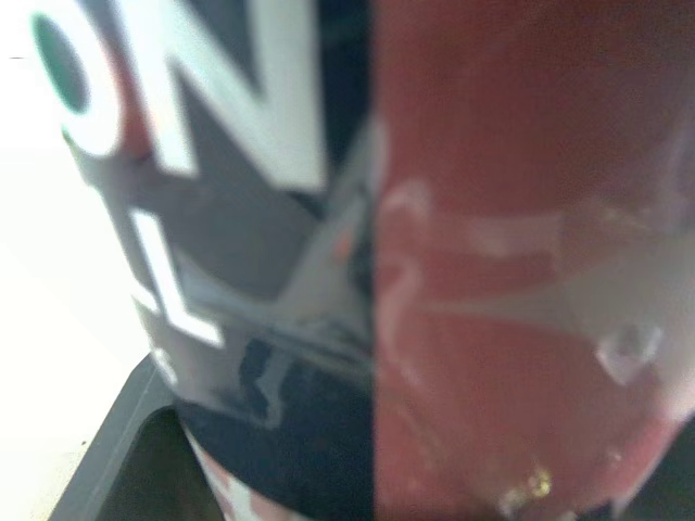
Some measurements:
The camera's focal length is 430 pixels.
Operator: Which has the larger depth value, the point at (239, 140) or the point at (147, 373)?
Robot: the point at (147, 373)
Operator: I'm trying to figure out if the point at (156, 437) or the point at (119, 71) is closer to the camera. Which?
Robot: the point at (119, 71)
Operator: Tell me the distance between the camera and the point at (547, 16). Round it. Say it as you would aloud.
Robot: three centimetres
